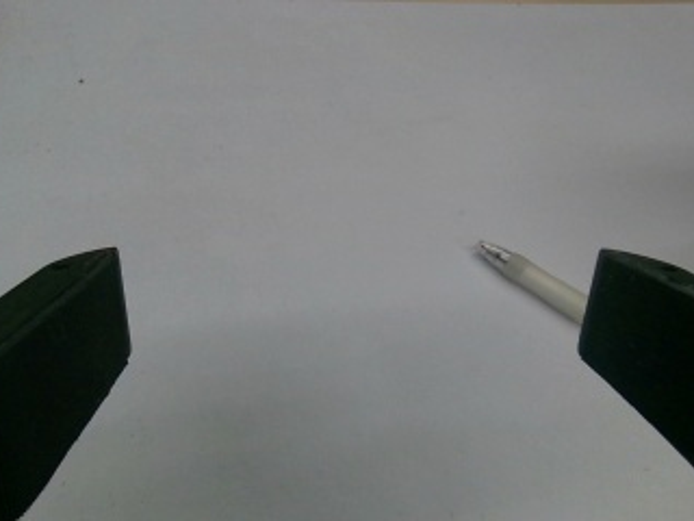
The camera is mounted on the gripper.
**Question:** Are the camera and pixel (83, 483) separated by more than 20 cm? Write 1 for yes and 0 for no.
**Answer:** 0

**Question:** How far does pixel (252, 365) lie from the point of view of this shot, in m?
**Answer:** 0.178 m

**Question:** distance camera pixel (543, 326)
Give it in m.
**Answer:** 0.210 m

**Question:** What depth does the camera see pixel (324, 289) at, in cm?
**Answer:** 20.3 cm

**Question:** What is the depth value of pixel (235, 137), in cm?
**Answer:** 25.3 cm

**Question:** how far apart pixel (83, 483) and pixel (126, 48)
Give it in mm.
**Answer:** 257 mm

